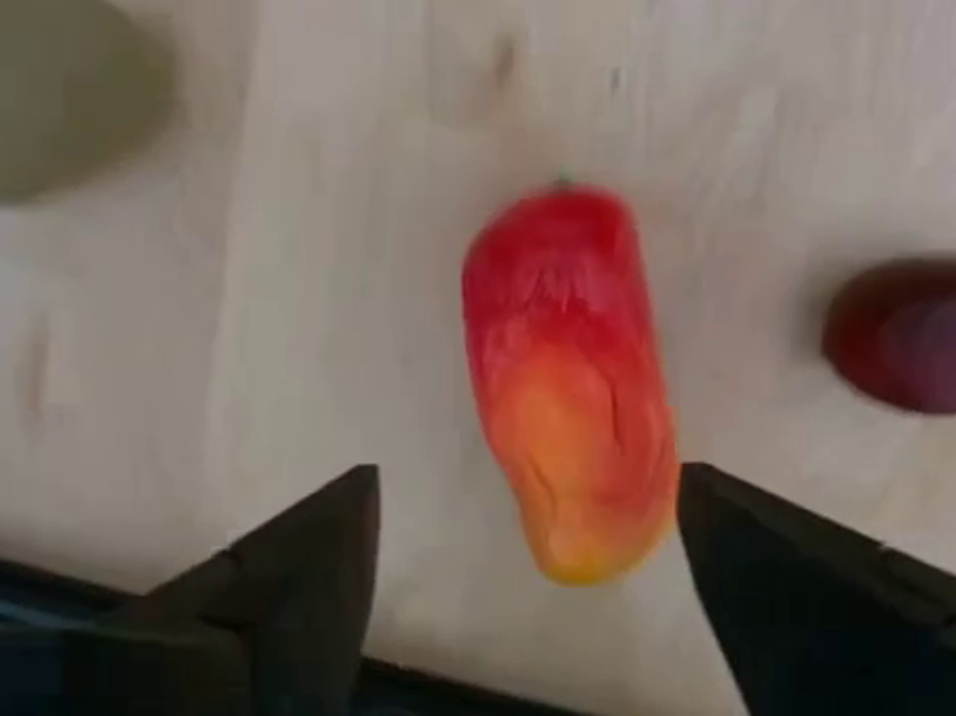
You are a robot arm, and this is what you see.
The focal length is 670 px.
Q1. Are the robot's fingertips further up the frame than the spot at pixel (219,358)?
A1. no

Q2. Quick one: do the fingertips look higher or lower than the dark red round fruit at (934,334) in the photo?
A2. lower

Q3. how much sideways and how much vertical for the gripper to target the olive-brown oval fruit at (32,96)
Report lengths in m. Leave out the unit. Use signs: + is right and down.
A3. -0.117, -0.063

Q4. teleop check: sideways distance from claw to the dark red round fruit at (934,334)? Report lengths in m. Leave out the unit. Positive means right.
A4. 0.109

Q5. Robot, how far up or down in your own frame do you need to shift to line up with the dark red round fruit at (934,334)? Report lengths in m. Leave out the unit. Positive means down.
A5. -0.007

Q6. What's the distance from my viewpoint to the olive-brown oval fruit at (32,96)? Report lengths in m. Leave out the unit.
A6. 0.162

